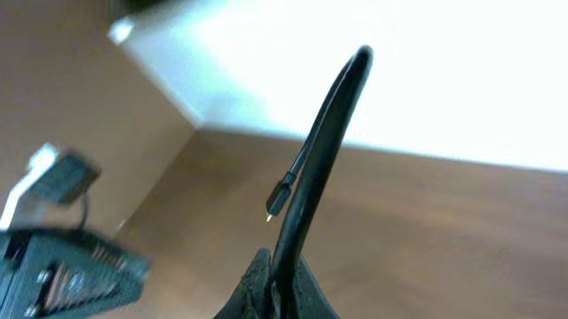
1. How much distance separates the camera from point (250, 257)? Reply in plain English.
That's 24.0 inches.
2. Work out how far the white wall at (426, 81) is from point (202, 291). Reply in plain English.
Just about 23.1 inches.
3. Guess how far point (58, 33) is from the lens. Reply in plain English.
Somewhere near 28.8 inches.
